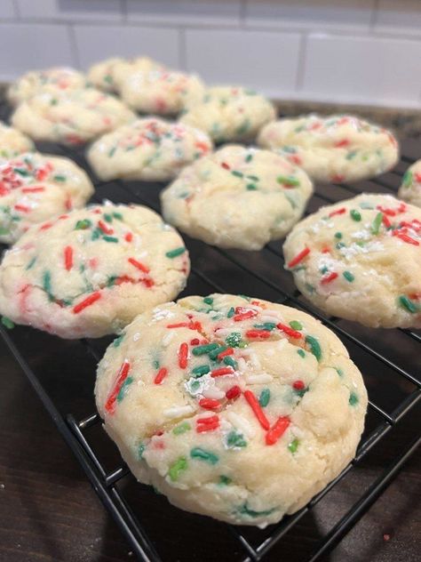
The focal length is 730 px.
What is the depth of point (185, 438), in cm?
15.9
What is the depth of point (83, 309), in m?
0.20
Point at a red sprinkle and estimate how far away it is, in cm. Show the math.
Position in the image: (117, 388)
Opposite edges: (107, 411), (127, 361)
Size in pixels = √((127 - 107)² + (411 - 361)²) = 54 px
Physical size ≈ 1.3 cm
Depth = focal length × physical size / size in pixels = 730 × 1.3 / 54 = 17.6 cm
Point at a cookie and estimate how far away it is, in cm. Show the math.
Position in the image: (231, 406)
Opposite edges: (98, 374), (359, 436)
Size in pixels = √((359 - 98)² + (436 - 374)²) = 268 px
Physical size ≈ 6.1 cm
Depth = focal length × physical size / size in pixels = 730 × 6.1 / 268 = 16.6 cm
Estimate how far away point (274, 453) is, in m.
0.16
